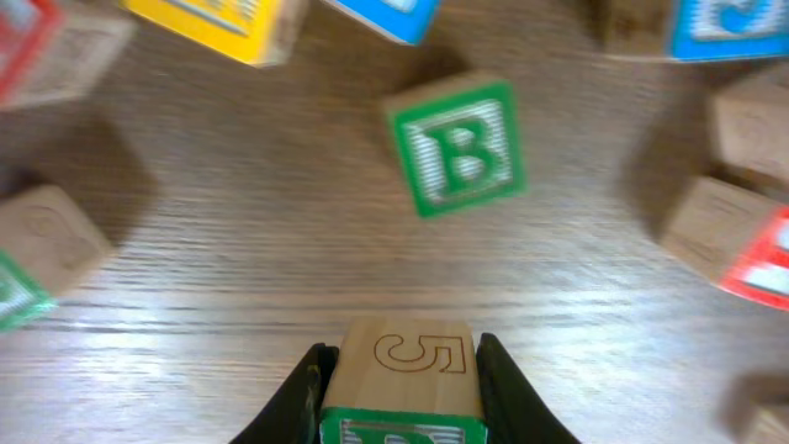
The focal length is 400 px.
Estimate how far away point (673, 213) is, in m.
0.145
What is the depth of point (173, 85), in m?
0.120
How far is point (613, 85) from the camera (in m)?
0.126
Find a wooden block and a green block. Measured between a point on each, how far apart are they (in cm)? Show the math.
Wooden block: pixel (248, 28), depth: about 8.8 cm
Green block: pixel (351, 426), depth: about 7.2 cm
Difference in the image plane: about 8.3 cm
Depth difference = 8.8 - 7.2 = 1.6 cm
Straight-line distance = sqrt(difference in the image plane^2 + depth difference^2) = sqrt(8.3^2 + 1.6^2) = 8.5 cm
